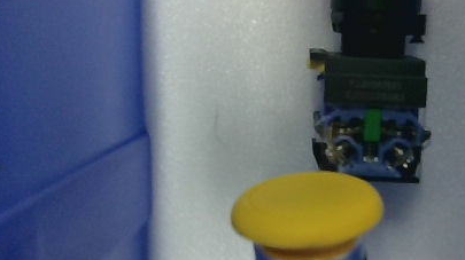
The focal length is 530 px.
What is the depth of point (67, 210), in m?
0.176
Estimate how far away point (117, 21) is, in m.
0.205
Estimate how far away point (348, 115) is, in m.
0.185
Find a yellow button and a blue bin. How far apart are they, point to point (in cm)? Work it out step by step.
Yellow button: at (322, 210), depth ≈ 14.1 cm
Blue bin: at (36, 144), depth ≈ 15.8 cm
Offset in the image plane ≈ 8.5 cm
Depth offset = 15.8 − 14.1 = 1.7 cm
Total distance = √(offset in the image plane² + depth offset²) = √(8.5² + 1.7²) = 8.7 cm
